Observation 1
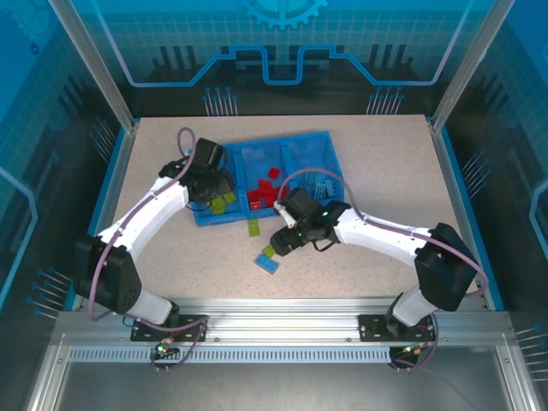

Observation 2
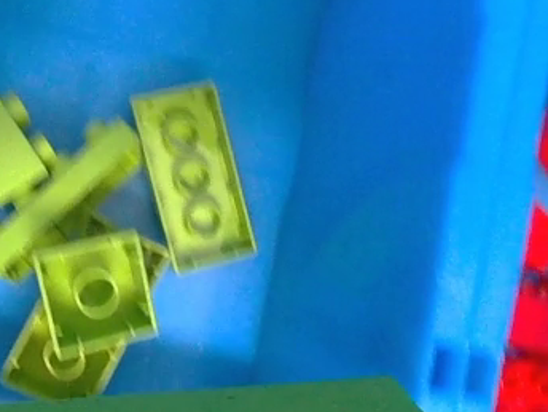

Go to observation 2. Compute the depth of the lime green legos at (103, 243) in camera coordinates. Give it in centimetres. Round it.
18
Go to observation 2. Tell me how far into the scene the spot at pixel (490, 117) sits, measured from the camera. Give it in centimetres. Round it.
15
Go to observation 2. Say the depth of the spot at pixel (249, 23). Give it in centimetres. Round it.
25
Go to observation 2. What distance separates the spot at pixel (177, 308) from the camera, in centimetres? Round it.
23
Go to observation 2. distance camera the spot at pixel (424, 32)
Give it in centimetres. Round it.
18
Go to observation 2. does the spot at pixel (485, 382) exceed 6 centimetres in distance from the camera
Yes.
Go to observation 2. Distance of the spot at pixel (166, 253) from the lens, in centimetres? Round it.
21
